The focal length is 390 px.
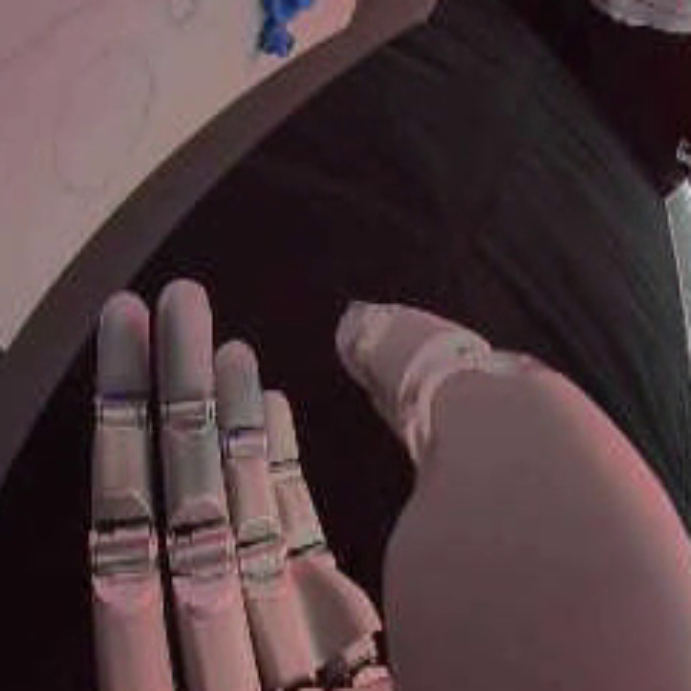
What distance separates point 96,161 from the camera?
181 millimetres

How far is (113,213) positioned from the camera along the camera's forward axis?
0.719 feet

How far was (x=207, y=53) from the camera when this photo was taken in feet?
0.72

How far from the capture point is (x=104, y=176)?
0.19 meters

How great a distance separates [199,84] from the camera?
0.755ft

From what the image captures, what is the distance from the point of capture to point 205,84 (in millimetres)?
237

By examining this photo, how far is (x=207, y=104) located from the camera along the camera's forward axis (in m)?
0.25
